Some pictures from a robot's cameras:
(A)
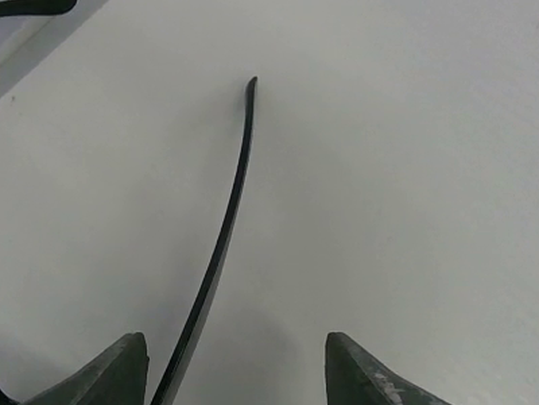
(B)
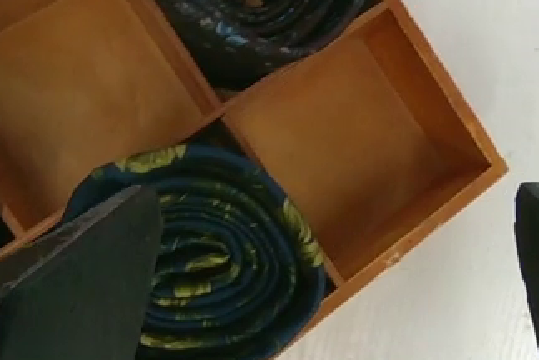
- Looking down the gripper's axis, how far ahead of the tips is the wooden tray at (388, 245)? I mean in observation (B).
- About 46 millimeters
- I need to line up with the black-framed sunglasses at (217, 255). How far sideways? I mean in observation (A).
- 6 millimeters left
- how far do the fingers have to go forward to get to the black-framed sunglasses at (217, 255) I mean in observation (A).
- About 43 millimeters
